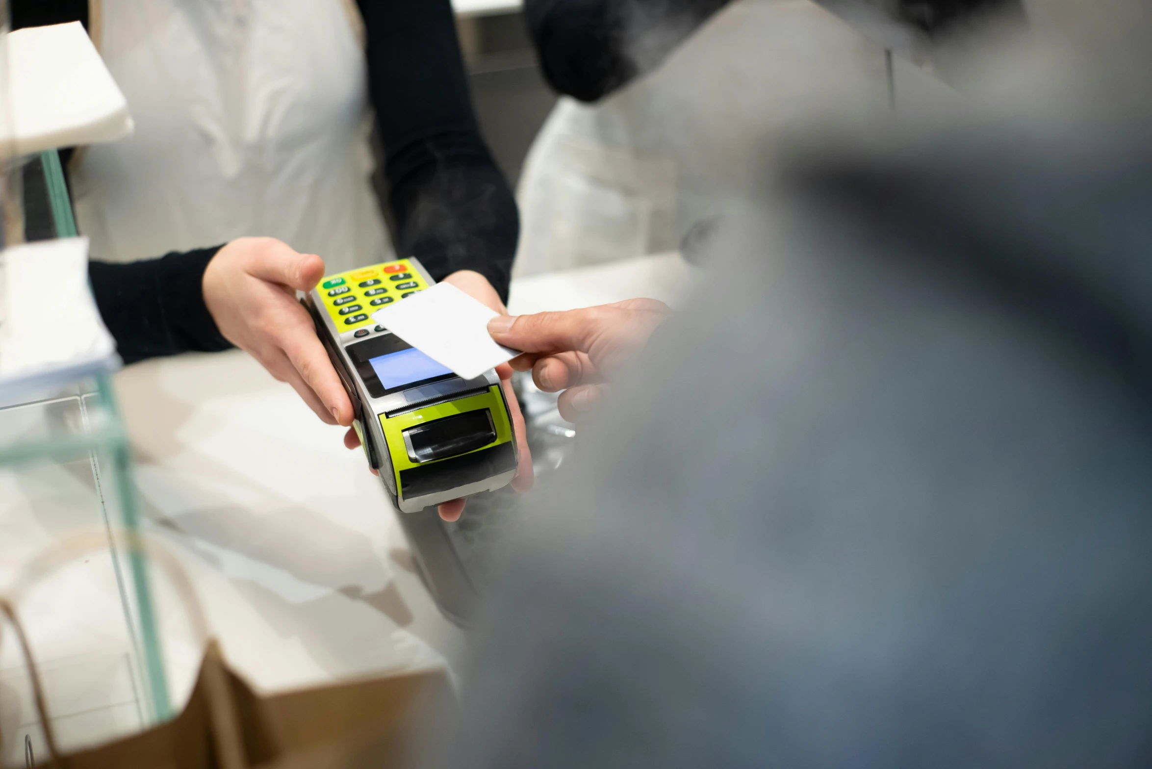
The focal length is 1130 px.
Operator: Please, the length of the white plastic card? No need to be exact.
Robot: about 3 inches
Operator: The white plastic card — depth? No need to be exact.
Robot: about 26 inches
